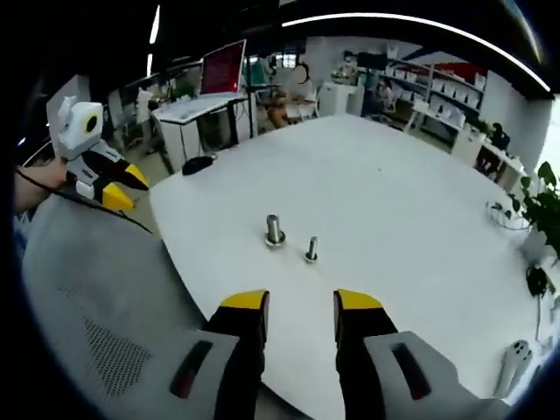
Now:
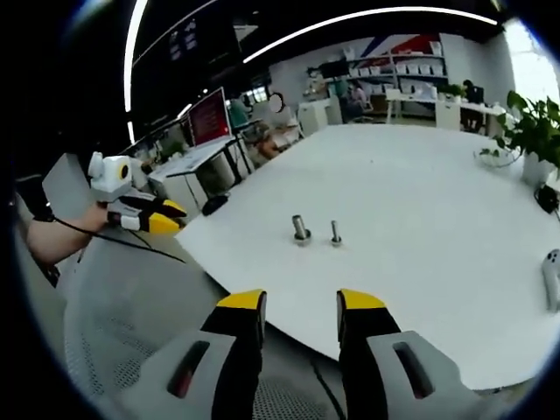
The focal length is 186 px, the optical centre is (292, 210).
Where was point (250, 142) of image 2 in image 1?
[262, 104]
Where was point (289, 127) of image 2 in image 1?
[305, 101]
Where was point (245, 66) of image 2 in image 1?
[281, 29]
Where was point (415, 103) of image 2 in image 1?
[438, 123]
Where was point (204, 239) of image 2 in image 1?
[174, 203]
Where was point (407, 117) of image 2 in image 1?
[424, 132]
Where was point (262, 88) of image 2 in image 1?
[294, 56]
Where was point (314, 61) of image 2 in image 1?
[354, 47]
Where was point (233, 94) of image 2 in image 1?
[259, 52]
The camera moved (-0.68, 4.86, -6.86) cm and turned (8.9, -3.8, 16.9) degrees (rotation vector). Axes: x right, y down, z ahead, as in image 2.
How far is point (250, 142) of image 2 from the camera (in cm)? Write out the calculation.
Same point in image 1: (262, 104)
Lens distortion: too large to triangulate
Estimated depth ~ 318.2 cm
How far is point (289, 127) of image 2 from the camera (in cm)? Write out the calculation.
Same point in image 1: (305, 101)
Lens distortion: too large to triangulate
Estimated depth ~ 225.6 cm
